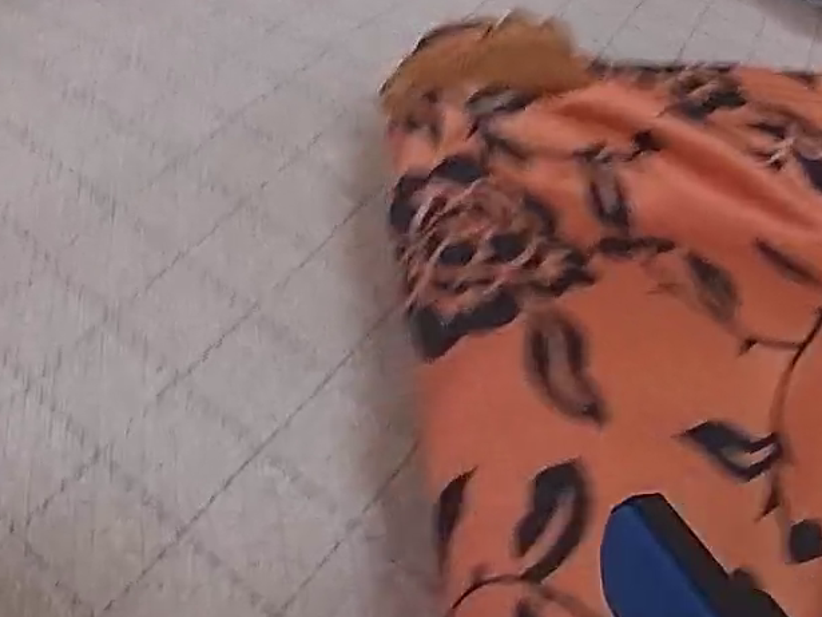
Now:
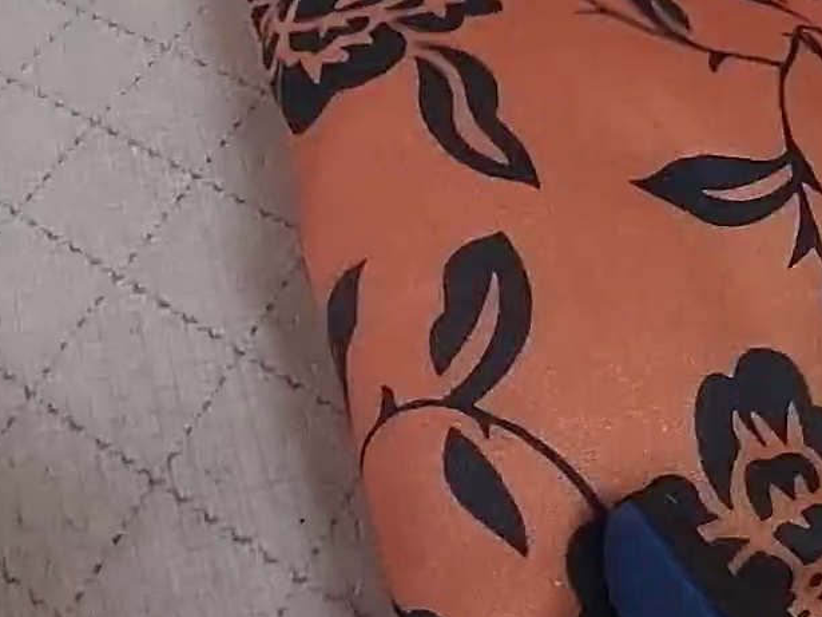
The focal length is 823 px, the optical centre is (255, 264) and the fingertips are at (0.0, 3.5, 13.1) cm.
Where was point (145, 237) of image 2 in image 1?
[285, 419]
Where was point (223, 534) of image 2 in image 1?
out of view
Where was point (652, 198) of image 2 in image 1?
[682, 449]
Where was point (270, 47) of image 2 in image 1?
[410, 283]
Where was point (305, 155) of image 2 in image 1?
[432, 381]
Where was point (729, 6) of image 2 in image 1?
[774, 283]
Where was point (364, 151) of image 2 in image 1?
[480, 386]
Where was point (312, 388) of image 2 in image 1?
[405, 562]
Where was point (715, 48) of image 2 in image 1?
[749, 333]
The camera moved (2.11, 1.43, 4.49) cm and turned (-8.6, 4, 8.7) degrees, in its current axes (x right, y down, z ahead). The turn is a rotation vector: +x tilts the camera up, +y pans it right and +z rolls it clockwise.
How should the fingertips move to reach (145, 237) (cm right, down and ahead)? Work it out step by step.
Match in image 1: (285, 419)
Lens distortion: small
Without the rotation = (285, 419) rotated by (8.6, -4, -8.7) degrees = (241, 292)
Parallax in x = 241 - 145 = 96 px
Pixels from centre = 241 - 255 = -14 px
Depth = (focal length * move right - pixels from centre * move ahead) / parallax = (823 * 2.11 - (-14) * 4.49) / 96 = (1736.53 - (-62.86)) / 96 = 1799.39 / 96 = 18.7 cm
Right of the camera = (x - centre x) * depth / focal length = (145 - 255) * 18.7 / 823 = -2.5 cm
Down from the camera = (y - centre y) * depth / focal length = (237 - 264) * 18.7 / 823 = -0.6 cm
From the fingertips = (right, down, depth) - fingertips = (-2.5, -0.6, 18.7) - (0.0, 3.5, 13.1) = (-2.5, -4.1, 5.6) cm
Would closing now pinch that exact spot? no
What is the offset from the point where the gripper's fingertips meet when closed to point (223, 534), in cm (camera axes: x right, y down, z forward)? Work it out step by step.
Match in image 1: out of view, so can't triangulate
Depth ~ 14.3 cm
Right of the camera ~ -0.6 cm
Down from the camera ~ 4.9 cm
From the fingertips = (right, down, depth) - fingertips = (-0.6, 4.9, 14.3) - (0.0, 3.5, 13.1) = (-0.6, 1.4, 1.2) cm
Would closing now pinch that exact spot? maybe
